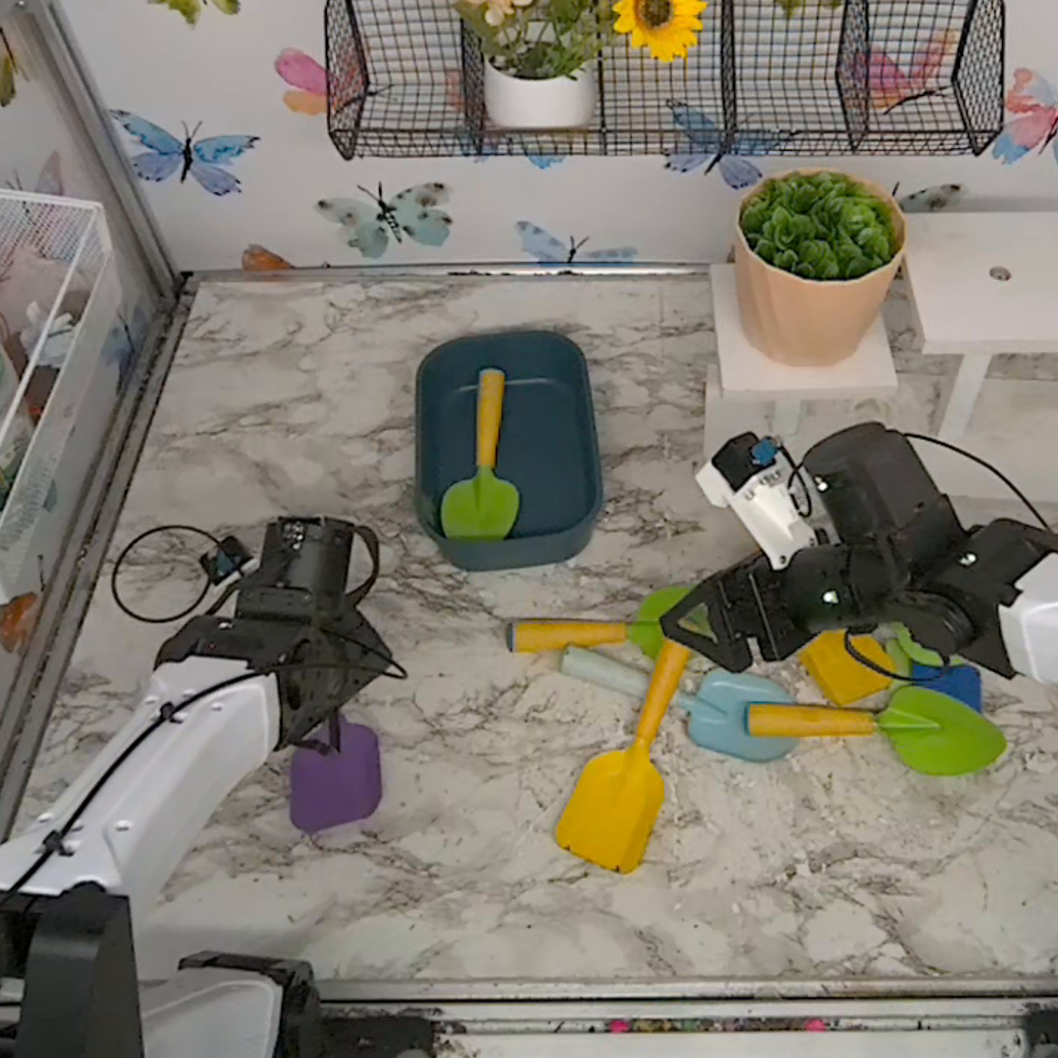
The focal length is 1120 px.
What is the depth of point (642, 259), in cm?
127.7
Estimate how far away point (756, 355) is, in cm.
95.0
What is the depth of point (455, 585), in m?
0.997
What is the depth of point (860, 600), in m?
0.710
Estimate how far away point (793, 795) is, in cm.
87.9
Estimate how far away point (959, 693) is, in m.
0.926
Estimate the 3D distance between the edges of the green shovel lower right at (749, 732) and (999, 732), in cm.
20.8
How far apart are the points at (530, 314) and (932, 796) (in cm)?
62.5
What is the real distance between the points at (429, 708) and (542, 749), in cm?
10.1
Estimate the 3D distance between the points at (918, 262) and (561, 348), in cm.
35.6
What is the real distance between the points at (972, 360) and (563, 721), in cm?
47.0
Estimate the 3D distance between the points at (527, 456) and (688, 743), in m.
0.310
